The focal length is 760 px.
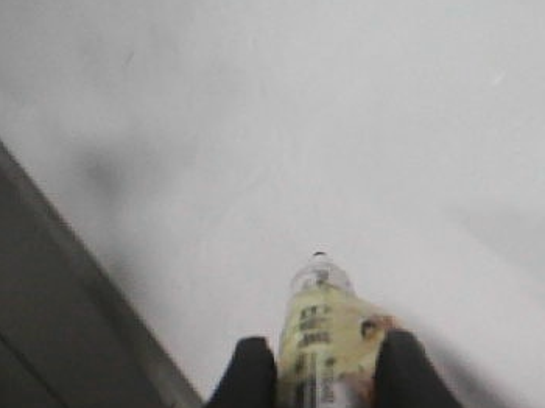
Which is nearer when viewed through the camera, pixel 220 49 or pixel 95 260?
pixel 220 49

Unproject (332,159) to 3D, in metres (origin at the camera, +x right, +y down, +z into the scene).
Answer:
(0.023, -0.017, 0.293)

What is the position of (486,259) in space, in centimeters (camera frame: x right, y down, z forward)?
(6.6, 1.7, 23.3)

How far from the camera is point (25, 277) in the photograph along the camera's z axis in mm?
1115

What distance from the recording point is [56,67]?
52.4cm

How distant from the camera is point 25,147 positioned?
0.605 m

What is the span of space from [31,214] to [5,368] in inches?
25.93

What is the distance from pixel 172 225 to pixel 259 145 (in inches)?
3.59

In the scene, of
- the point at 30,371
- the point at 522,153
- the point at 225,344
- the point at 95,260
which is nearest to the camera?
the point at 522,153

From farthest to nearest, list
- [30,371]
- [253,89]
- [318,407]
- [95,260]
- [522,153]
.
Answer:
[30,371], [95,260], [253,89], [522,153], [318,407]

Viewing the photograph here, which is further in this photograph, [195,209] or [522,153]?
[195,209]

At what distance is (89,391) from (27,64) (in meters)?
0.791

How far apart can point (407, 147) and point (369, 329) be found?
0.146 m

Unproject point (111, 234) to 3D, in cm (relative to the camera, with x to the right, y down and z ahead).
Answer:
(-9.7, 1.8, 47.2)

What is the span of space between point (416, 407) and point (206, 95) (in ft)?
0.952

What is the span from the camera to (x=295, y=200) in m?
0.313

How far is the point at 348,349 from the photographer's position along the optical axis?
0.378 ft

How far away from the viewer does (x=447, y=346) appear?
0.248m

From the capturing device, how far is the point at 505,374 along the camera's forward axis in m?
0.228

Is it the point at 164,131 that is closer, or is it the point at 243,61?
the point at 243,61

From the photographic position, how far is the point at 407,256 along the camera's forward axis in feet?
0.858

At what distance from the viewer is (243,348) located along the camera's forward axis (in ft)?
0.366

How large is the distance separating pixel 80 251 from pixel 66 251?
0.057 ft
